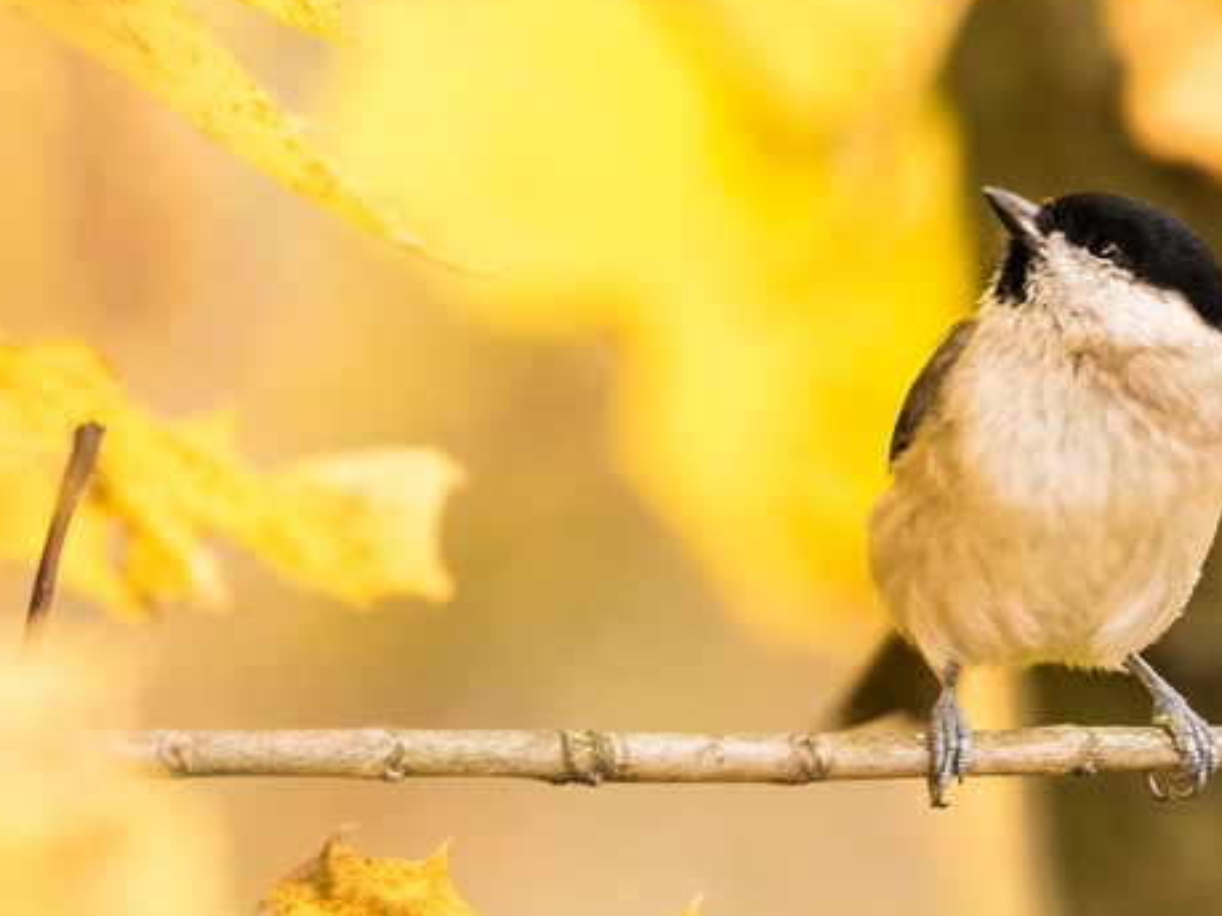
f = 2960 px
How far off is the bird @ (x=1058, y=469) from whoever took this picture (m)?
The range from the camera to the bird @ (x=1058, y=469) is 0.351 metres.
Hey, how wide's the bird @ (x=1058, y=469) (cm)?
The bird @ (x=1058, y=469) measures 4.0 centimetres across.
